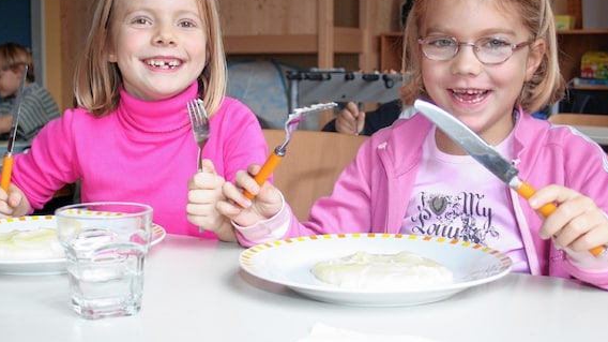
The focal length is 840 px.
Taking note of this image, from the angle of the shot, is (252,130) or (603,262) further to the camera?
(252,130)

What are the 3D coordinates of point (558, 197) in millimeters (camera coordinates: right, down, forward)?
(266, 28, 886)

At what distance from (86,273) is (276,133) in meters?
0.88

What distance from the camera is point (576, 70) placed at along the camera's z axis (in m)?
6.08

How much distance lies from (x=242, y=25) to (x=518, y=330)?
556 cm

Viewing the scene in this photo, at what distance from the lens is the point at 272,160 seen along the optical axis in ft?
3.41

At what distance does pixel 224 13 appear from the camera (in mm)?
6201

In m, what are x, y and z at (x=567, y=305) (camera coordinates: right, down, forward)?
(0.27, 0.14, 0.88)

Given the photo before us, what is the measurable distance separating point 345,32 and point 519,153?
4.76 meters

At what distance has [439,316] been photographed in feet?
2.73

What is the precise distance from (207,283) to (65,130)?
2.58 ft

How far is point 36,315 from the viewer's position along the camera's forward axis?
84 centimetres

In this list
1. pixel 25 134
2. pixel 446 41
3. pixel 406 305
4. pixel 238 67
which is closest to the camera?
pixel 406 305

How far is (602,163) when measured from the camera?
1.20 metres

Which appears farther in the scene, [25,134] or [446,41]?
[25,134]

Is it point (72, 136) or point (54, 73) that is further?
point (54, 73)

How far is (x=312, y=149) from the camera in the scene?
161 cm

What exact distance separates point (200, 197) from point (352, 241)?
9.0 inches

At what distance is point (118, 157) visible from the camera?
161 cm

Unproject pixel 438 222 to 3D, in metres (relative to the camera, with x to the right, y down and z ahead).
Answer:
(0.22, 0.08, 1.36)

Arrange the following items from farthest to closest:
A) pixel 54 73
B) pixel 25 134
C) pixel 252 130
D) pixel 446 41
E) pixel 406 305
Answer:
pixel 54 73 → pixel 25 134 → pixel 252 130 → pixel 446 41 → pixel 406 305

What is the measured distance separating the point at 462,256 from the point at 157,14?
2.71 feet

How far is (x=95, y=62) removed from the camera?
1.67m
